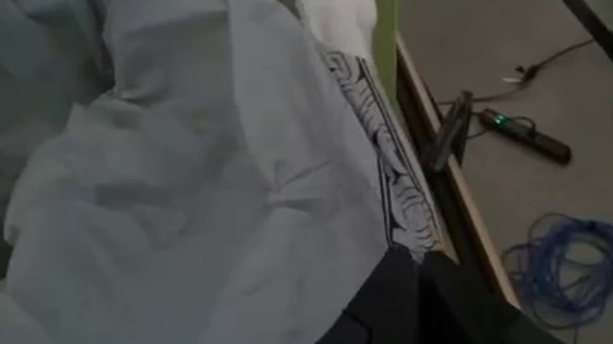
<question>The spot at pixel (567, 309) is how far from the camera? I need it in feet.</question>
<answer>3.5 ft.</answer>
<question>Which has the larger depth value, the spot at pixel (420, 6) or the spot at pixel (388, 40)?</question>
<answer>The spot at pixel (420, 6).</answer>
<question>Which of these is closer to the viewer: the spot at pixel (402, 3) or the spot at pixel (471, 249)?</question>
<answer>The spot at pixel (471, 249).</answer>
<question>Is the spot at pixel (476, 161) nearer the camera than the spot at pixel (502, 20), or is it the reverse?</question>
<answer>The spot at pixel (476, 161).</answer>
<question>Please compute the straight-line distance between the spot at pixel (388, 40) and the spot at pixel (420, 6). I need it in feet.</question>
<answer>4.8 ft.</answer>
